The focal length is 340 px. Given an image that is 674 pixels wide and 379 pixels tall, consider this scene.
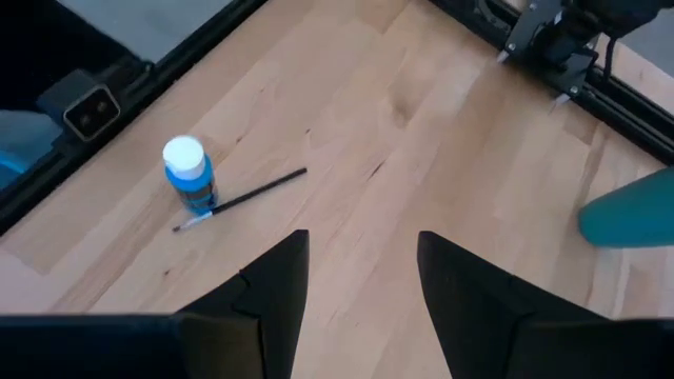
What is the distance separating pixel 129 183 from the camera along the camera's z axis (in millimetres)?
319

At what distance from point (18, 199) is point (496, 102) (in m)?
0.536

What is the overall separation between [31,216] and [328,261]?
0.263m

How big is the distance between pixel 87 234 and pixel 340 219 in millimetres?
230

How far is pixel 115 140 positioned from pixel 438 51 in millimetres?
411

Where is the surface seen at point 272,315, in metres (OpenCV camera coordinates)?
(-0.012, 0.024, 0.065)

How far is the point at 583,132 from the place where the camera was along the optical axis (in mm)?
485

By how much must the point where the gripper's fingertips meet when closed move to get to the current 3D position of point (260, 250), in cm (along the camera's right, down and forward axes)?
(-8.2, 4.1, 21.7)

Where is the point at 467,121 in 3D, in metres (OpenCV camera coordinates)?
(0.171, -0.085, 0.441)

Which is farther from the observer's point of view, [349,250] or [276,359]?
[349,250]

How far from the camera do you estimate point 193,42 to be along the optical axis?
1.258 ft

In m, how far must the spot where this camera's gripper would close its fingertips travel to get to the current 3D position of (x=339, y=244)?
0.240

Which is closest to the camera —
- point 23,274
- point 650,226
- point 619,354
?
point 619,354

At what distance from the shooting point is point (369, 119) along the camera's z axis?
0.406m

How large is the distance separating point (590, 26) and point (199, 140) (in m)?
0.485

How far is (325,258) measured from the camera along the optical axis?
1.110 feet

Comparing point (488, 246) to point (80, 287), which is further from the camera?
point (488, 246)

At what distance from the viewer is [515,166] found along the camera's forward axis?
43.4 centimetres

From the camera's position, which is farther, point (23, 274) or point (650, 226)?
point (650, 226)

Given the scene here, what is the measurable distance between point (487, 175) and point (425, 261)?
359 millimetres

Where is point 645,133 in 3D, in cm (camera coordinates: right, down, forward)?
(45.0, -7.9, 49.2)

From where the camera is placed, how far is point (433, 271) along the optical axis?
93 mm

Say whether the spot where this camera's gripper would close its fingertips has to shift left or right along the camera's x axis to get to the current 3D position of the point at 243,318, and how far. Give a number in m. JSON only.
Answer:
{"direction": "left", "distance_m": 0.025}

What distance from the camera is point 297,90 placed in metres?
0.398

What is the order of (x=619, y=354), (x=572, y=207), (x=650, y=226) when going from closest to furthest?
1. (x=619, y=354)
2. (x=650, y=226)
3. (x=572, y=207)

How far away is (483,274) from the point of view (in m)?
0.075

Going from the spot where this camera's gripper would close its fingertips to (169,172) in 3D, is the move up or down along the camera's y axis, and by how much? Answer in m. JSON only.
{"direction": "up", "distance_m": 0.030}
